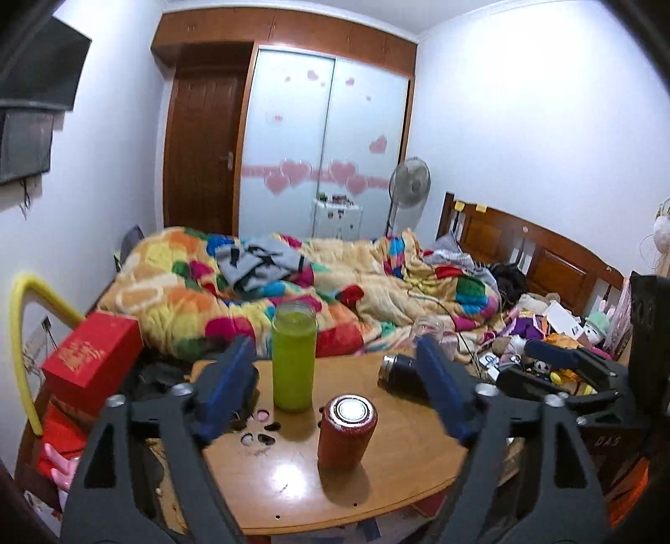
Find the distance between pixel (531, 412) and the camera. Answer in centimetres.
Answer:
5.5 centimetres
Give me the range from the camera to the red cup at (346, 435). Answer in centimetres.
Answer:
22.4 centimetres
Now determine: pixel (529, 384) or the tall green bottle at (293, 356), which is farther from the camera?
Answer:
the tall green bottle at (293, 356)
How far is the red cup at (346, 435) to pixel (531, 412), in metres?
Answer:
0.216 metres
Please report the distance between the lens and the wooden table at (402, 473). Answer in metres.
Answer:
0.273 metres
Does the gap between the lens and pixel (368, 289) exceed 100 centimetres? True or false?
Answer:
false
